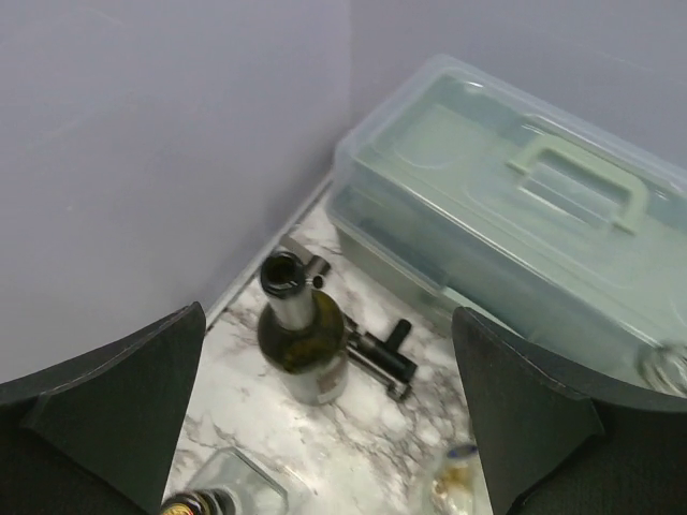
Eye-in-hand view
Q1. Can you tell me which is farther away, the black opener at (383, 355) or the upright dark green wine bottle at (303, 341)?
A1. black opener

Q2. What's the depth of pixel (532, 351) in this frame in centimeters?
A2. 10.0

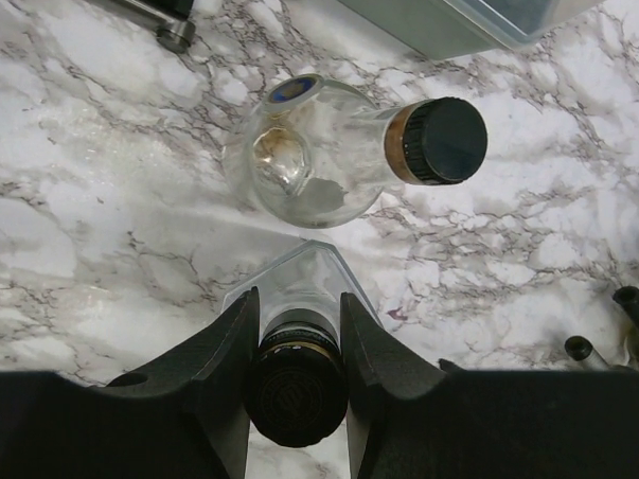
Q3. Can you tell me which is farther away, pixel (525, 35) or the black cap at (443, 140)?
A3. pixel (525, 35)

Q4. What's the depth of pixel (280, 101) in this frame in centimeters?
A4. 22.2

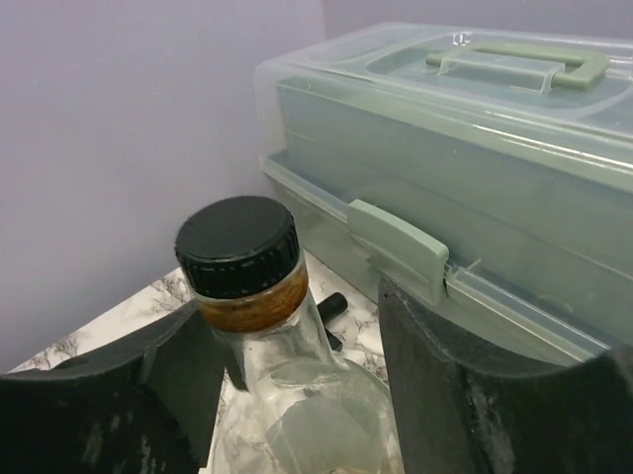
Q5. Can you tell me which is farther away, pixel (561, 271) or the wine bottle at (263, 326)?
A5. pixel (561, 271)

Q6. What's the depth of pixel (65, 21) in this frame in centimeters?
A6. 34.9

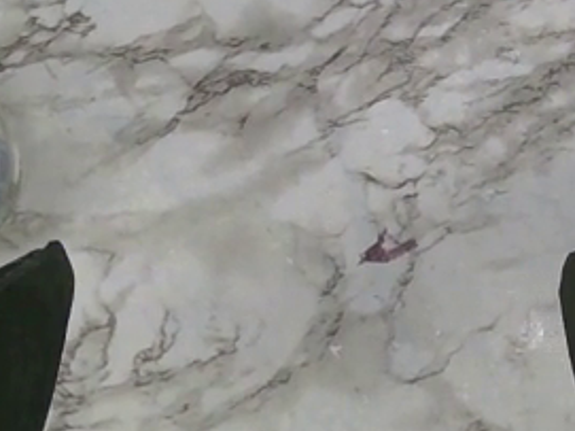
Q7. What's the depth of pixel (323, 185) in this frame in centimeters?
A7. 38.6

